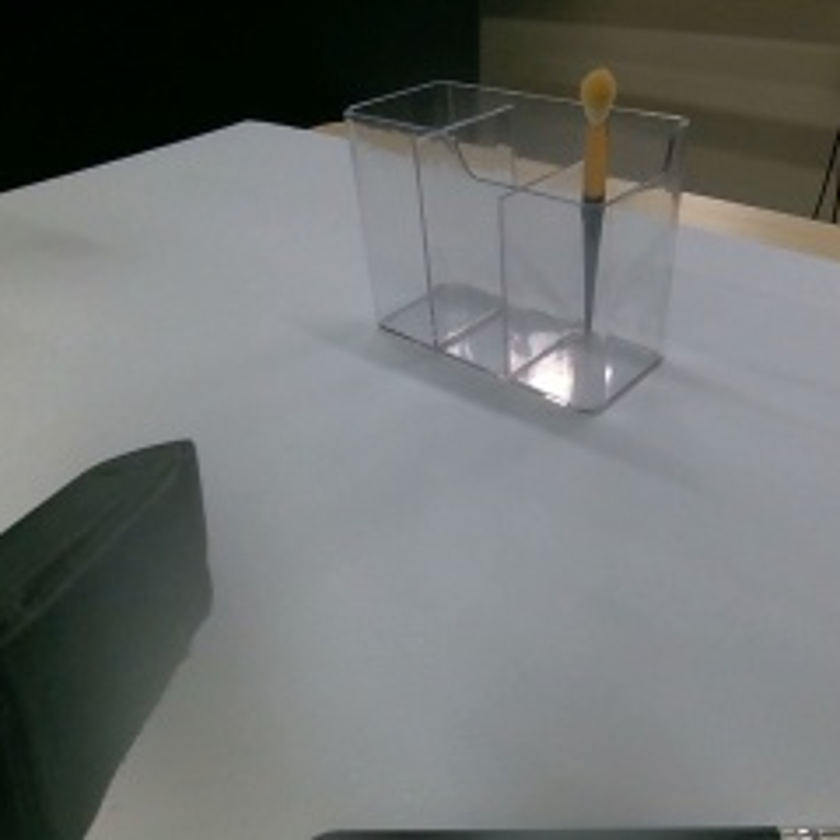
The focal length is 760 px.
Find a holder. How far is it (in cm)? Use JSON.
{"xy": [523, 271], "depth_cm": 28.0}
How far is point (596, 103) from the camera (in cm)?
20.6
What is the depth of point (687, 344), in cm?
33.6
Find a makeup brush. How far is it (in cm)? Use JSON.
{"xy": [600, 85], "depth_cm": 20.3}
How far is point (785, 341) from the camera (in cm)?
33.6
